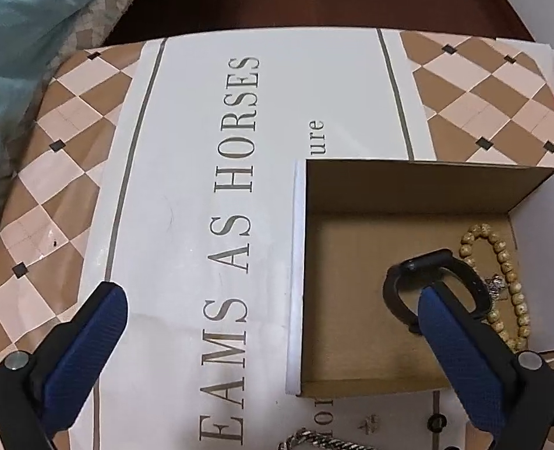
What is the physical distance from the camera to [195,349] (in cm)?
21.8

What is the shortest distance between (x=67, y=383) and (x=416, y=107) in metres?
0.310

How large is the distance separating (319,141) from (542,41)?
109.5 cm

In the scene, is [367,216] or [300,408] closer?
[300,408]

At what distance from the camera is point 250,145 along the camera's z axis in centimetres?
27.4

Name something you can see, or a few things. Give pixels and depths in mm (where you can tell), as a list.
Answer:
- black watch [413,271]: 201 mm
- open cardboard box [296,280]: 163 mm
- wooden bead bracelet [509,274]

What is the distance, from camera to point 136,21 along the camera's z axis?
0.991 metres

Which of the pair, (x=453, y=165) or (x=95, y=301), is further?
(x=453, y=165)

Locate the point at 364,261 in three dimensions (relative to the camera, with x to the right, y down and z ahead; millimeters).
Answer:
(59, 25, 236)

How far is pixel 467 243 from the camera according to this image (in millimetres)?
233

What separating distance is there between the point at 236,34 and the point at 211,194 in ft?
0.595

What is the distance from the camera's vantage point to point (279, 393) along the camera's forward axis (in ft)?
0.681

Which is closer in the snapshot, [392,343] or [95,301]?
[95,301]

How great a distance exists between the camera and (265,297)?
231 mm

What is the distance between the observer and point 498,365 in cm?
6.9

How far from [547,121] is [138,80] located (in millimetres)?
415

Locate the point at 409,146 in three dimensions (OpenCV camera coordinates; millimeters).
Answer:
(108, -61, 270)

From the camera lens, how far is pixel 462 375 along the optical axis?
8.1cm
